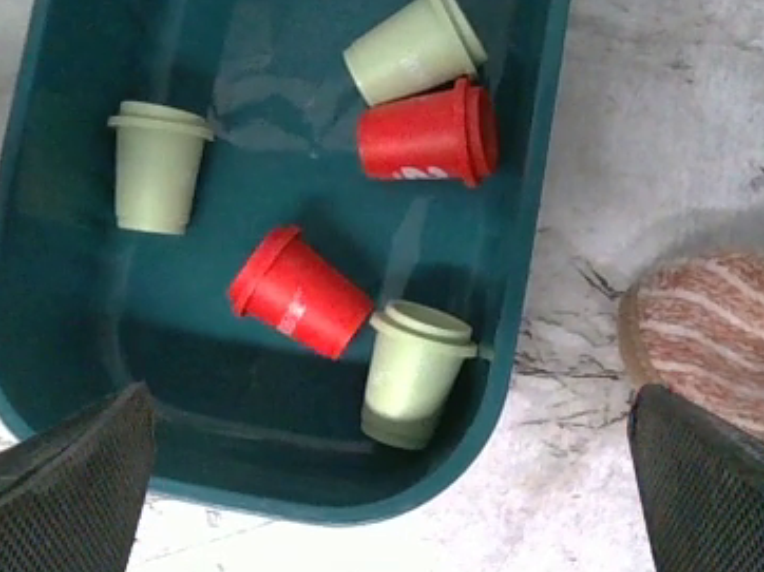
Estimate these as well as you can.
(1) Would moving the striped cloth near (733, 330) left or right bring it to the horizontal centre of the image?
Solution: Left.
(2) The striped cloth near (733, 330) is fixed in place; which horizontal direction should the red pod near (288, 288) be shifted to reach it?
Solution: Right.
